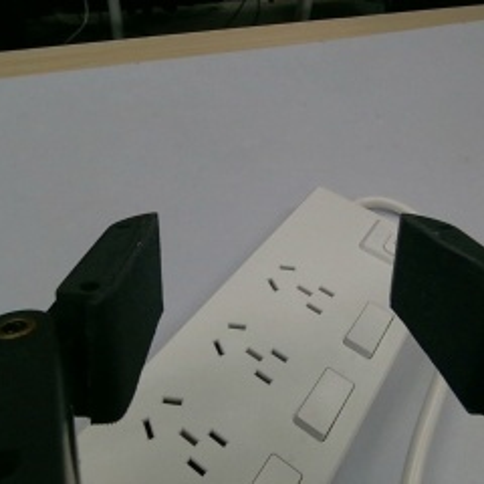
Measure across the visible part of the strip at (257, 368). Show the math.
Physical size ≈ 8.6 cm
Opposite edges: (198, 312), (345, 450)
Size in pixels = √((345 − 198)² + (450 − 312)²) = 202 px
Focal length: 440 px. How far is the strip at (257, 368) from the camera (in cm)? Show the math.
Depth = focal length × physical size ÷ size in pixels = 440 × 8.6 ÷ 202 = 18.7 cm
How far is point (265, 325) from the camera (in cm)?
20.4
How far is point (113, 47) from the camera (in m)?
0.467
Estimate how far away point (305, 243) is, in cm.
24.1
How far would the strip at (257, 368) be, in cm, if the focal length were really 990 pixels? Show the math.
Depth = focal length × physical size ÷ size in pixels = 990 × 8.6 ÷ 202 = 42.1 cm
